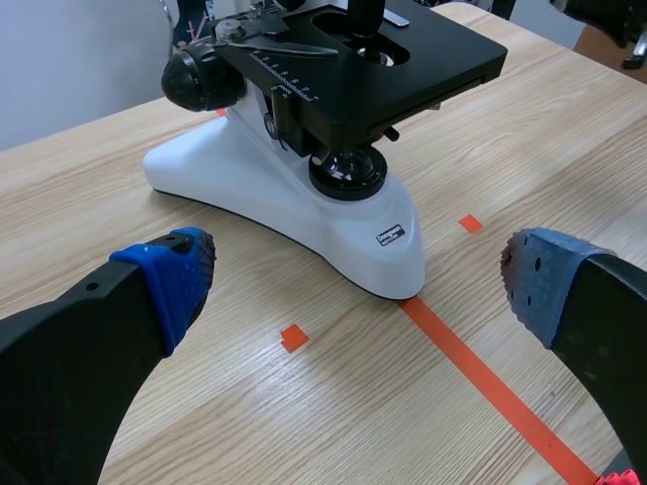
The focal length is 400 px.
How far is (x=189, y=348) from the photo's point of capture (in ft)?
1.042

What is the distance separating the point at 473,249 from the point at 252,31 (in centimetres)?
27.0

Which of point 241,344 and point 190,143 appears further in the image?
point 190,143

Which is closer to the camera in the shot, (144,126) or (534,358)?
(534,358)

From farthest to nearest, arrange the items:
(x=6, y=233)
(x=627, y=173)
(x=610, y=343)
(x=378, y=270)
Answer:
(x=627, y=173)
(x=6, y=233)
(x=378, y=270)
(x=610, y=343)

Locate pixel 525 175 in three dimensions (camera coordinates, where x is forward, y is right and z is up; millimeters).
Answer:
(454, 227, 86)

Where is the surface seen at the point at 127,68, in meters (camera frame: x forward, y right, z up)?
(1.321, -0.668, 0.611)

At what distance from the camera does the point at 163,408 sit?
0.945 ft

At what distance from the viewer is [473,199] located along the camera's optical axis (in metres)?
0.427

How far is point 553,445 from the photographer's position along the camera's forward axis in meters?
0.279

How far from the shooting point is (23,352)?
0.201 feet

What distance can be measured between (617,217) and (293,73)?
380 mm

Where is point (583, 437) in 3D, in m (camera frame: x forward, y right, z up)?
(0.282, 0.184, -0.134)

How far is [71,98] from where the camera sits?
3.835ft

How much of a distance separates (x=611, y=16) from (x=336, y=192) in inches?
10.19

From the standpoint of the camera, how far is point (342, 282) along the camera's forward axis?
35.8cm

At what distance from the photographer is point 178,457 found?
26.9cm

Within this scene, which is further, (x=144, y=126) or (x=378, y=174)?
(x=144, y=126)

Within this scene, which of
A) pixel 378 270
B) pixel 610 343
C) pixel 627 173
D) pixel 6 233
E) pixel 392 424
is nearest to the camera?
pixel 610 343

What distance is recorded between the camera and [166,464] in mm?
266

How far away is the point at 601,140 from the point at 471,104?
16.7 cm

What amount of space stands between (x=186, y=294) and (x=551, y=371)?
309 millimetres

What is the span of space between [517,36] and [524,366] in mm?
602
